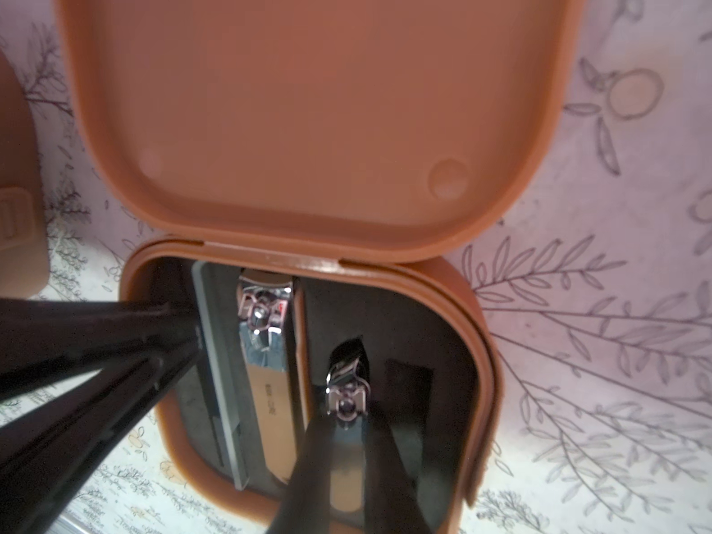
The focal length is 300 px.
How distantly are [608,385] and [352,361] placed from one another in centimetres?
6.8

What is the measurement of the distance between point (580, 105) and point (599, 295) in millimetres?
41

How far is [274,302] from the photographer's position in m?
0.084

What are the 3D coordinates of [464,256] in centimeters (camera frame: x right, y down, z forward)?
(2.8, -0.3, 7.9)

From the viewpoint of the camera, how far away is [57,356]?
0.206ft

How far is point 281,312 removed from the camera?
0.085 metres

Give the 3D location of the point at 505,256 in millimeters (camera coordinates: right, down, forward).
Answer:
(37, -3, 76)

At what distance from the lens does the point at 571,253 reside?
73 millimetres

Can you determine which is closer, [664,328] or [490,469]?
[664,328]

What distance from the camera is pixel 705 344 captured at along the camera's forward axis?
73mm

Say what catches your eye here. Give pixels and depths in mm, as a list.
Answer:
- big clipper (267, 362): 91 mm
- grey file (218, 371): 103 mm
- small clipper (346, 392): 92 mm
- open brown case (483, 371): 80 mm

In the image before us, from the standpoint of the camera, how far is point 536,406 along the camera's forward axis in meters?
0.090

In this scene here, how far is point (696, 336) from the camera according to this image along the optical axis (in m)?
0.073

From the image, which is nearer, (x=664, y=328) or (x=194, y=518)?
(x=664, y=328)

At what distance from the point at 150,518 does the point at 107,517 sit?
0.167 ft

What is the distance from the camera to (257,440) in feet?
0.376

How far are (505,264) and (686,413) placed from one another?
5.8 cm

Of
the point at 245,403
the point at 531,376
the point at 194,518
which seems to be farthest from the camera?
the point at 194,518
